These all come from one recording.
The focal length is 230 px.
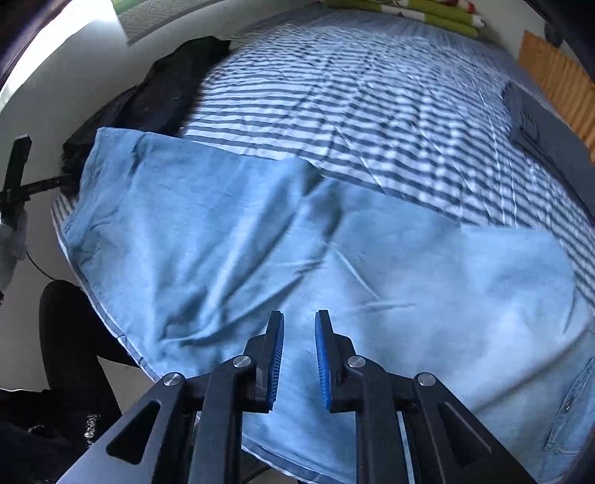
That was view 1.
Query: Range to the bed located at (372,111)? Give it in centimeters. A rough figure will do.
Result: 25 cm.
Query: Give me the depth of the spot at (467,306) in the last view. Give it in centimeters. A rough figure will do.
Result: 14 cm.
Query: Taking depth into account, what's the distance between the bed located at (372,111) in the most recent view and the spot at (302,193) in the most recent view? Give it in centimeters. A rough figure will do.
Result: 17 cm.
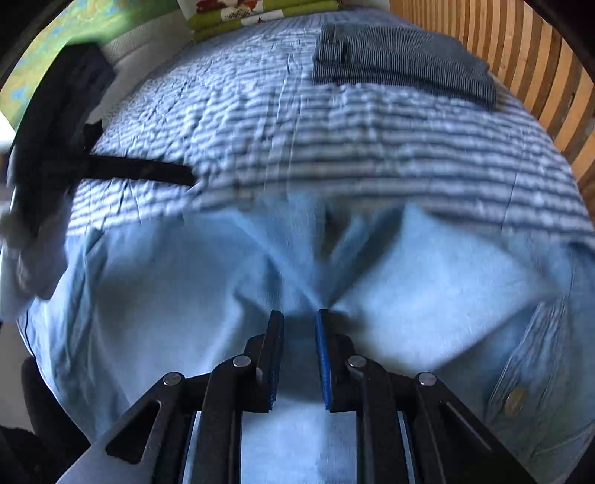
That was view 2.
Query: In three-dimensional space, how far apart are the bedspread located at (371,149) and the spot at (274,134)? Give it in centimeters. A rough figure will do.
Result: 9 cm.
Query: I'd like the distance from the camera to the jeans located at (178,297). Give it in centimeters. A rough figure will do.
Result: 16 cm.
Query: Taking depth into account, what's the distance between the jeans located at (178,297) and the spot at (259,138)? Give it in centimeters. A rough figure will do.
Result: 16 cm.
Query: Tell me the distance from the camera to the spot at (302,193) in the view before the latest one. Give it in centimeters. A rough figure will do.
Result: 20 cm.
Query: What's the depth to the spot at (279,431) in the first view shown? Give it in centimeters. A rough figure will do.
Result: 13 cm.
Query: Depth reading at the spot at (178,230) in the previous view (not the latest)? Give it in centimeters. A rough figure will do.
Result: 22 cm.
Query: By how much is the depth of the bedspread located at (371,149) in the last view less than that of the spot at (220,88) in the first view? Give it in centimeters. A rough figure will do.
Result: 18 cm.
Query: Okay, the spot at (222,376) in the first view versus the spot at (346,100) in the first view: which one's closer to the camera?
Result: The spot at (222,376) in the first view.
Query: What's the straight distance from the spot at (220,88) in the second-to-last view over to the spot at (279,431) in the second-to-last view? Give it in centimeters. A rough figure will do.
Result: 53 cm.
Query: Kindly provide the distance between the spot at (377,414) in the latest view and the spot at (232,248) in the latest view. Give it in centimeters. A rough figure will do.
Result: 14 cm.
